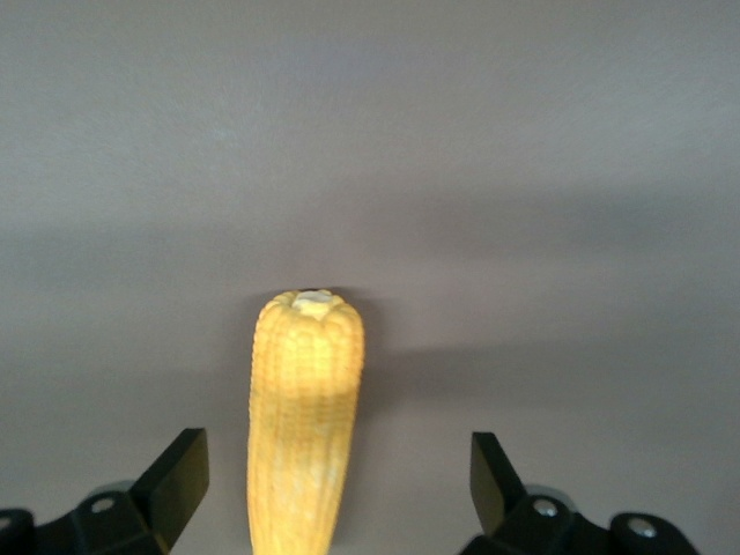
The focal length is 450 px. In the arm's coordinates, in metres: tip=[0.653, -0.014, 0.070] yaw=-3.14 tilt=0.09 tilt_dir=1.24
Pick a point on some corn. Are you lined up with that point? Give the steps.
Corn: at (303, 416)
Going straight down, the gripper lands at: (350, 398)
Gap right in the picture ≈ -0.020 m
Gap up in the picture ≈ -0.005 m
Picture right, in the arm's axes = (cos(yaw), sin(yaw)) = (cos(-3.14), sin(-3.14)) = (-1.000, -0.002)
Picture up, in the arm's axes = (-sin(yaw), cos(yaw)) = (0.002, -1.000)
Move = gap right × picture right + gap up × picture up = -0.020 × (-1.000, -0.002) + (-0.005) × (0.002, -1.000) = (0.020, 0.005) m
New position = tip + move = (0.653, -0.014) + (0.020, 0.005) = (0.673, -0.009) m
Distance to move = √(0.020² + 0.005²) = 0.021 m
Lined up (within 0.02 m)? 0.021 ≥ 0.02, so no
